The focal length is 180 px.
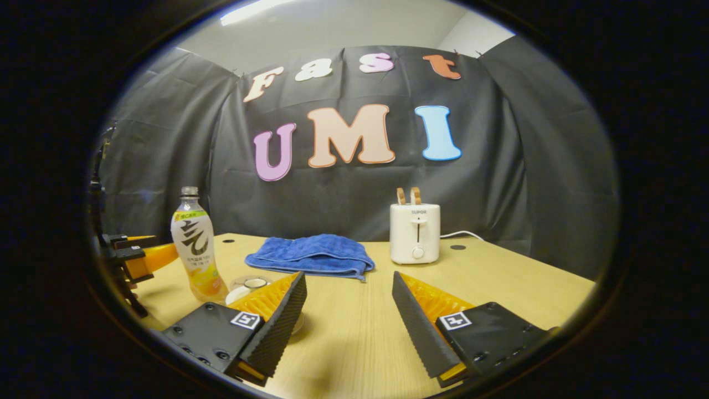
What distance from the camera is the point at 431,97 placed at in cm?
64.6

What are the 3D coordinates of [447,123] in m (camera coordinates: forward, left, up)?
(0.619, -0.399, 0.392)

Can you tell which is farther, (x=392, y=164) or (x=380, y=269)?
(x=392, y=164)

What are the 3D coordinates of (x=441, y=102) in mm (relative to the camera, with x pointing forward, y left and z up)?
(631, -401, 539)

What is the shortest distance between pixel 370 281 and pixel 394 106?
2.598 feet

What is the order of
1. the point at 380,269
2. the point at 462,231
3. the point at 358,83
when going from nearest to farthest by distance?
the point at 380,269 < the point at 462,231 < the point at 358,83

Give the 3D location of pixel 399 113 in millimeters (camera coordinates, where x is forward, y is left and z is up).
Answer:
(681, -197, 459)

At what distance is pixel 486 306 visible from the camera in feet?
0.202

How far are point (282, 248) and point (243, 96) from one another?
1251mm

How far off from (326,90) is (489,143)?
2.788 ft

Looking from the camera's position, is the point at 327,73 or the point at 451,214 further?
the point at 327,73

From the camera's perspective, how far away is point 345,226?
739 millimetres

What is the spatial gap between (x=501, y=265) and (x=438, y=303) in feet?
1.225

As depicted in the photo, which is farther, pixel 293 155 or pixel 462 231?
pixel 293 155

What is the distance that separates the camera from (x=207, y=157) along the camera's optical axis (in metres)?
0.813

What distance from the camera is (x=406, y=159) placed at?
675 mm

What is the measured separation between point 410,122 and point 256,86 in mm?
1113

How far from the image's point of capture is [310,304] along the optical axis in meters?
0.239

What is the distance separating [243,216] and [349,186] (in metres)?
0.602

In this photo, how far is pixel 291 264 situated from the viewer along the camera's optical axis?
14.74 inches

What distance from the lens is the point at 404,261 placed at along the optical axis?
0.396 m

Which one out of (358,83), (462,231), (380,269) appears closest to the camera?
(380,269)

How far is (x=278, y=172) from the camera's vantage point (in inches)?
30.56
